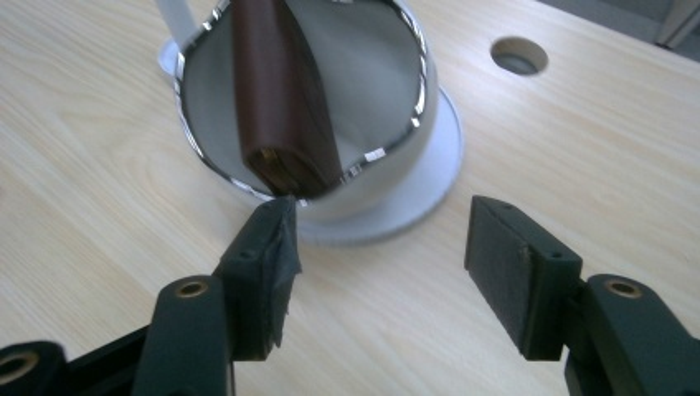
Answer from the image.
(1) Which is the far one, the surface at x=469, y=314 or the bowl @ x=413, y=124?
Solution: the surface at x=469, y=314
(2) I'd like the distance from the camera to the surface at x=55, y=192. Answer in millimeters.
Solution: around 246 mm
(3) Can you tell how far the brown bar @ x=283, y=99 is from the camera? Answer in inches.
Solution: around 5.8 in
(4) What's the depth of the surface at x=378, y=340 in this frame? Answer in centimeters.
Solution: around 20.3 cm
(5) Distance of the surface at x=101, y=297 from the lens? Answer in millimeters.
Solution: around 214 mm
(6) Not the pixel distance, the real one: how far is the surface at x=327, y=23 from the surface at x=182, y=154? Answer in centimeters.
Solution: around 14.4 cm
